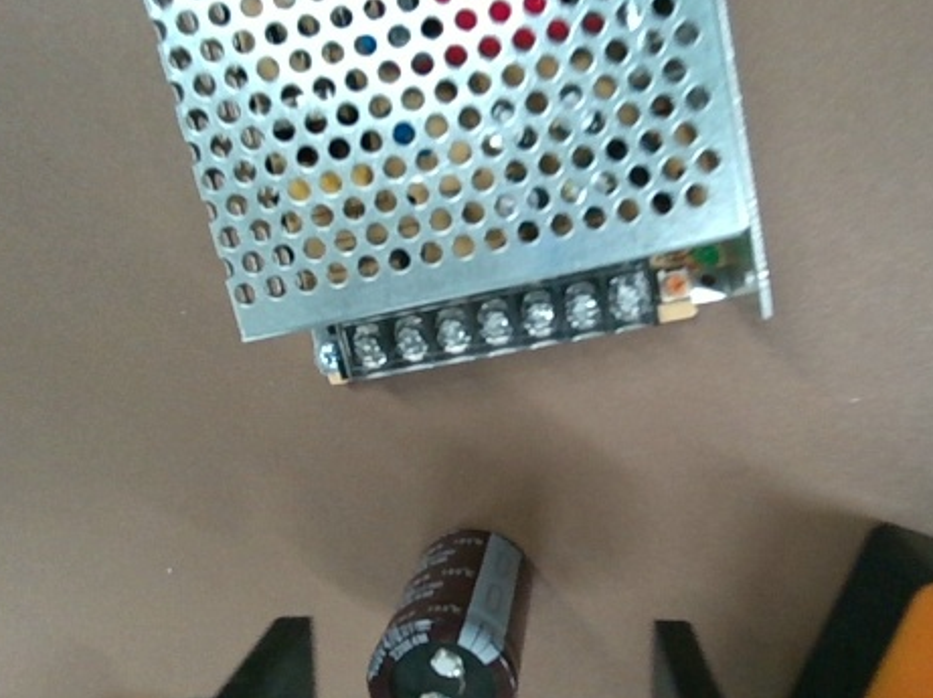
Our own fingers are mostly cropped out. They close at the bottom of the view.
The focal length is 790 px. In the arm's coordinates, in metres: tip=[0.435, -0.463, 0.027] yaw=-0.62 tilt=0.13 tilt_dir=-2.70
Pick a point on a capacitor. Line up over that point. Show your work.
Capacitor: pixel (454, 638)
Spot straight below the gripper: (481, 681)
Offset right in the picture ≈ -0.002 m
Offset up in the picture ≈ 0.020 m
Picture right, in the arm's axes = (cos(yaw), sin(yaw)) = (cos(-0.62), sin(-0.62)) = (0.814, -0.581)
Picture up, in the arm's axes = (-sin(yaw), cos(yaw)) = (0.581, 0.814)
Move = offset right × picture right + offset up × picture up = -0.002 × (0.814, -0.581) + 0.020 × (0.581, 0.814) = (0.010, 0.017) m
New position = tip + move = (0.435, -0.463) + (0.010, 0.017) = (0.445, -0.446) m
Length of the move = √(0.010² + 0.017²) = 0.01972 m
Lined up before moving (within 0.02 m)? 0.01972 < 0.02, so yes
